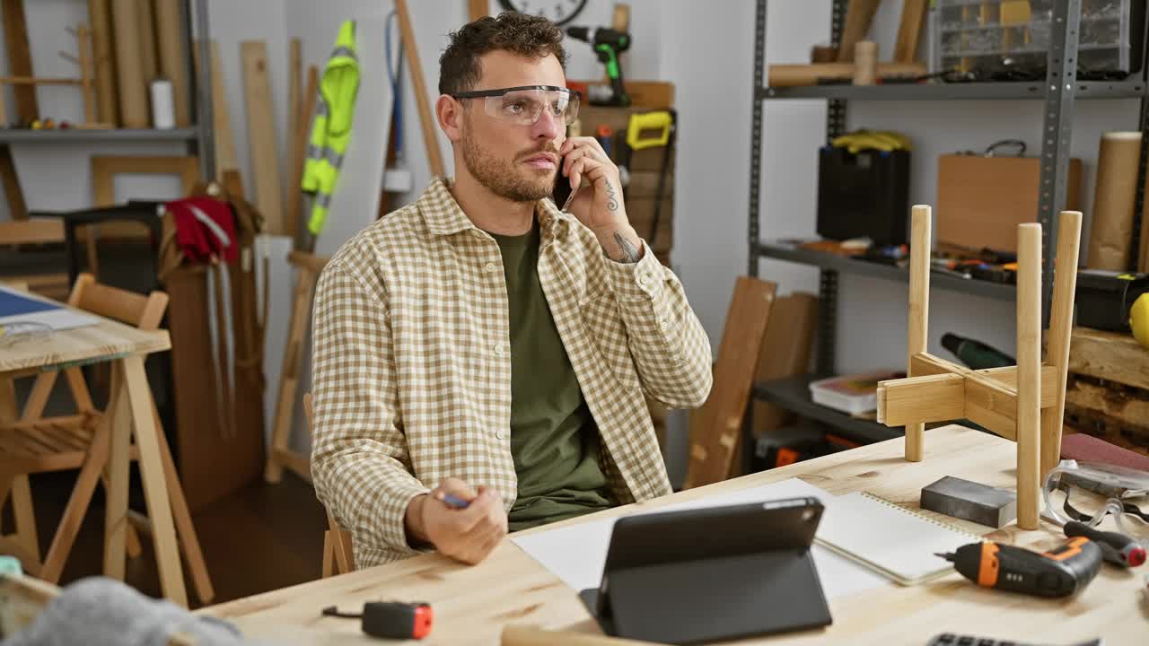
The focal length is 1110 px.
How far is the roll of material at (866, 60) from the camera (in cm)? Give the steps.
Opposite edges: (866, 40), (864, 85)
Actual span across the view ≈ 12.7 cm
Span in the image = √((866 − 864)² + (85 − 40)²) = 45 px
Distance from the camera = focal length × actual span / span in the image = 1110 × 12.7 / 45 = 313.3 cm
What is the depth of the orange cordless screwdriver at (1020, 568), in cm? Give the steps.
Opposite edges: (936, 556), (1102, 551)
Actual span across the view ≈ 18.3 cm
Span in the image = √((1102 − 936)² + (556 − 551)²) = 166 px
Distance from the camera = focal length × actual span / span in the image = 1110 × 18.3 / 166 = 122.4 cm
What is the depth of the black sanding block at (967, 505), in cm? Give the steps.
Opposite edges: (921, 489), (1016, 512)
Actual span across the view ≈ 12.9 cm
Span in the image = √((1016 − 921)² + (512 − 489)²) = 98 px
Distance from the camera = focal length × actual span / span in the image = 1110 × 12.9 / 98 = 146.1 cm
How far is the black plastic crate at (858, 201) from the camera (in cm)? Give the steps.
Opposite edges: (875, 149), (875, 245)
Actual span across the view ≈ 28.4 cm
Span in the image = 245 − 149 = 96 px
Distance from the camera = focal length × actual span / span in the image = 1110 × 28.4 / 96 = 328.4 cm
